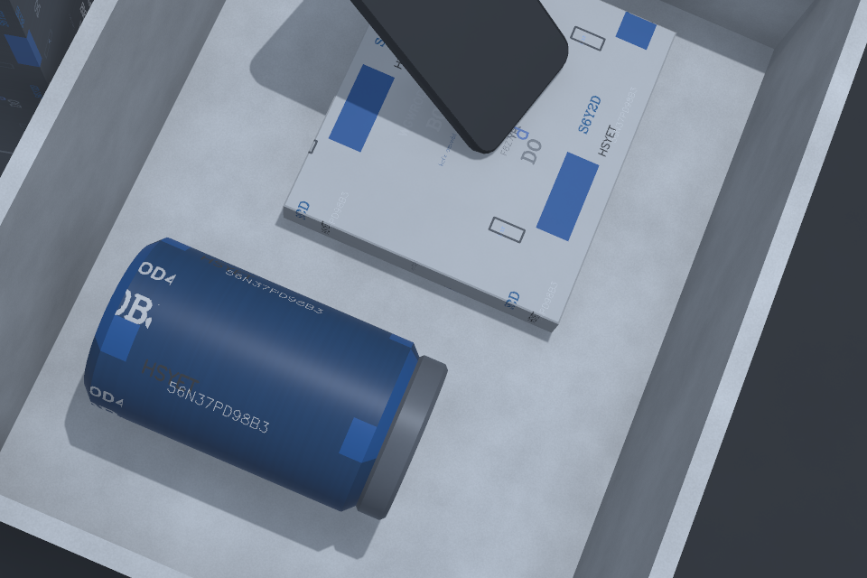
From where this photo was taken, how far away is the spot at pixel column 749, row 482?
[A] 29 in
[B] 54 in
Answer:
[A]
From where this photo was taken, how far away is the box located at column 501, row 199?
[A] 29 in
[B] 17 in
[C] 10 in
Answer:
[A]
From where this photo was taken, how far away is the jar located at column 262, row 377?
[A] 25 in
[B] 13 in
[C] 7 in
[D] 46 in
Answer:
[A]
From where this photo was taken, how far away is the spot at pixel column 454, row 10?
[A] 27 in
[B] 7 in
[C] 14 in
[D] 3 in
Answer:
[A]
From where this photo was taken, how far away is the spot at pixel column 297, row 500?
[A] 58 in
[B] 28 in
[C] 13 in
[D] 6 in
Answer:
[B]
